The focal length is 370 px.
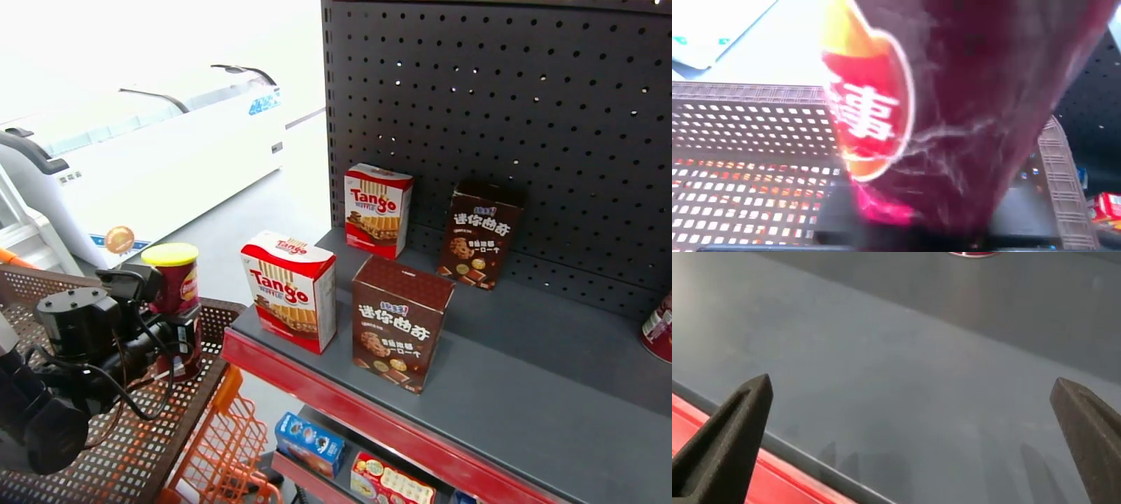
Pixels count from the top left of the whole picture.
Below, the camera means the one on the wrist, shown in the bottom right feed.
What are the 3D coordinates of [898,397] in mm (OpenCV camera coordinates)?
(1, 11, 206)

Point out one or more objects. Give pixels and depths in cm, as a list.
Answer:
- shelf board [901,344]: 23.6 cm

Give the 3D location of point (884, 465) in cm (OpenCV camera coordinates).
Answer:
(-0.6, 4.3, 17.7)

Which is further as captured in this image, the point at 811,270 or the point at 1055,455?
the point at 811,270

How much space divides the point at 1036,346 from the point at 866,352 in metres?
0.11

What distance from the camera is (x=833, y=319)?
25.2 centimetres

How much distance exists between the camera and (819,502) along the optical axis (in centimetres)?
15.9

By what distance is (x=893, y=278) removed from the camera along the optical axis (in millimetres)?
286

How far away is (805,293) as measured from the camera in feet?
0.89

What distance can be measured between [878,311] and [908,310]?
0.069 ft

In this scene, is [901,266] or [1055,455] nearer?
[1055,455]

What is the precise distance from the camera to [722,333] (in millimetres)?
241

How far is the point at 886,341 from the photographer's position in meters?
0.24

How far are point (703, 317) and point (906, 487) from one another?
187 mm

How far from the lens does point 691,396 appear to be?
204 millimetres

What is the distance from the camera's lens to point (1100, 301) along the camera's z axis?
271 millimetres

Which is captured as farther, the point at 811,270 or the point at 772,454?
the point at 811,270

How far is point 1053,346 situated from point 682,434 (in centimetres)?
22.9
